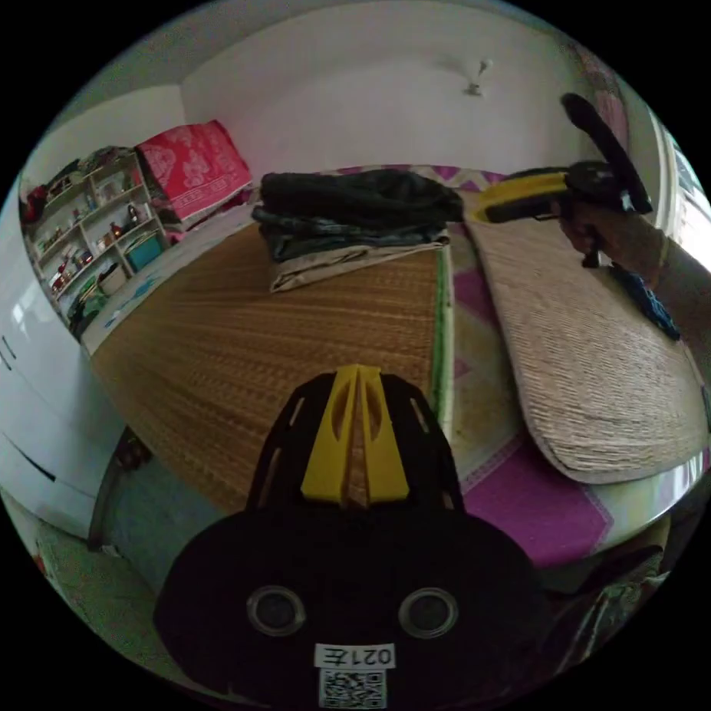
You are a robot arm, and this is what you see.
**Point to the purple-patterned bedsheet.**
column 525, row 495

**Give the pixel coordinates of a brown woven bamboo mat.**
column 249, row 337

